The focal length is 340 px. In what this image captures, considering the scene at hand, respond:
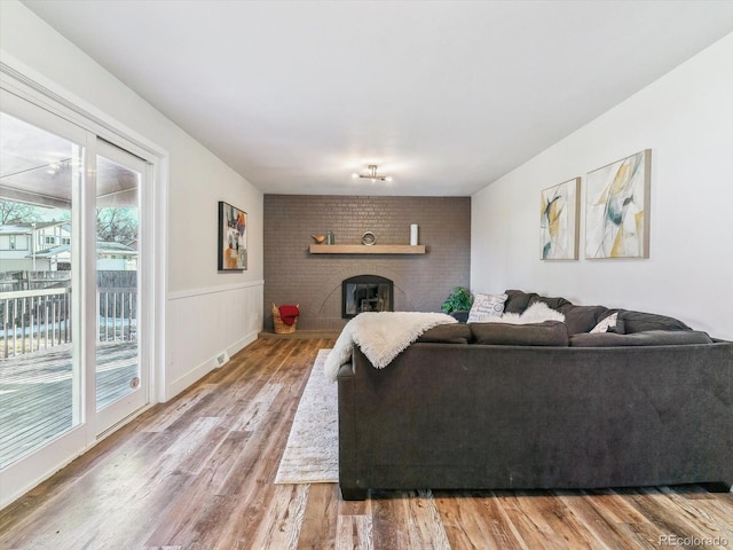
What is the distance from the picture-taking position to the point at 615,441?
1714 mm

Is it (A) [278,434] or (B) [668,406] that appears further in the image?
(A) [278,434]

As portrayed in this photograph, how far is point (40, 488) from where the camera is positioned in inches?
69.1

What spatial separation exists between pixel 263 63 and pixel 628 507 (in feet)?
10.2

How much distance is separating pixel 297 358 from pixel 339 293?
187 centimetres

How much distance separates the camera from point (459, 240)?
20.2 feet

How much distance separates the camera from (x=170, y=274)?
2979 millimetres

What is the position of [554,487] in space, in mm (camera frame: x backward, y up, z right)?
(-1717, -1060, 940)

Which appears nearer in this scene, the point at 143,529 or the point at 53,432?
the point at 143,529

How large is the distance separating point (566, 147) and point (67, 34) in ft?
12.5

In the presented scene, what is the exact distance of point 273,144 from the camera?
350 centimetres

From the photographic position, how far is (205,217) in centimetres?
368

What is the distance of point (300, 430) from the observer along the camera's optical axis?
239cm

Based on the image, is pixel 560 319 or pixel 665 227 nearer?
pixel 665 227

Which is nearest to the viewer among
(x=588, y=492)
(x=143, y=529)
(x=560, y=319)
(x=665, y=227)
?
(x=143, y=529)

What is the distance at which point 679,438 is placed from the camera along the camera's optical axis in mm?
1719

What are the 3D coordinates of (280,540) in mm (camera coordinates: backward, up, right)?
(-1446, -1115, -364)

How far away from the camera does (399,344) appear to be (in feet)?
5.43

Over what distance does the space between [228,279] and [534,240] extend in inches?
146

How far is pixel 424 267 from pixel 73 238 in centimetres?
496

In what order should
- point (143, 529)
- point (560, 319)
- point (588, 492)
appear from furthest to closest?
point (560, 319) > point (588, 492) > point (143, 529)

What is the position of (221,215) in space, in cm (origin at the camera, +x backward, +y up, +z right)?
(-405, 69, -171)

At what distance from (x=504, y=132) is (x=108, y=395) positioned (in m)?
3.83
